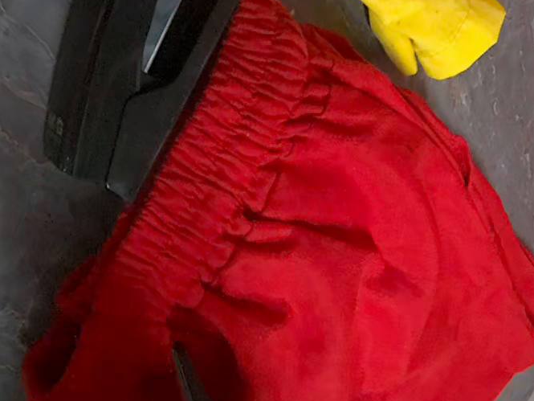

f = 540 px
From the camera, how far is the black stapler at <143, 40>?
6.8 inches
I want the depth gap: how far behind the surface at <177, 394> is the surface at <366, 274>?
2.1 inches
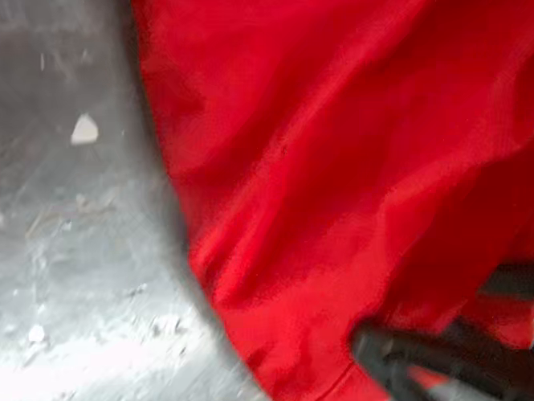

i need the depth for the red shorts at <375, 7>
6.8 inches
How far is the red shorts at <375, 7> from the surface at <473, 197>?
3.1 inches
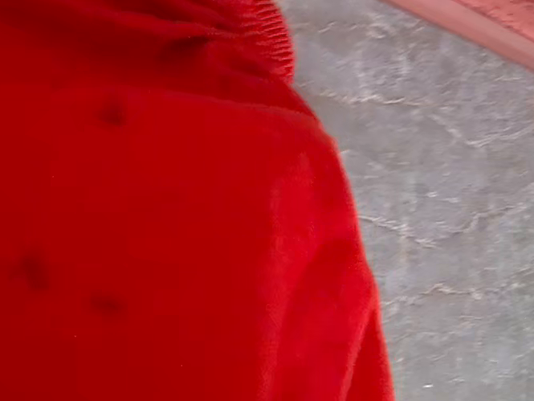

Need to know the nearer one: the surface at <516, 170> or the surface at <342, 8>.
the surface at <342, 8>
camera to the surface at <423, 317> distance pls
14.4 inches
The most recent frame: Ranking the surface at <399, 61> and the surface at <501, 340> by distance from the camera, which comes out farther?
the surface at <501, 340>
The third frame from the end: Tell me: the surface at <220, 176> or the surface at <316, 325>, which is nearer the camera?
the surface at <220, 176>
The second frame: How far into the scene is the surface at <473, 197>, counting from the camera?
8.4 inches
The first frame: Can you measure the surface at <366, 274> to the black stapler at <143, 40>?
6.0 inches
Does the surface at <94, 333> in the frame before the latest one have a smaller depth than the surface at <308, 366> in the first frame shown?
yes
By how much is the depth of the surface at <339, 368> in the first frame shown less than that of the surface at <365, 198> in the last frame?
3.1 inches
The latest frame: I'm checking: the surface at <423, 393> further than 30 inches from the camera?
no
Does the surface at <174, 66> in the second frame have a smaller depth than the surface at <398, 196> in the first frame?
yes
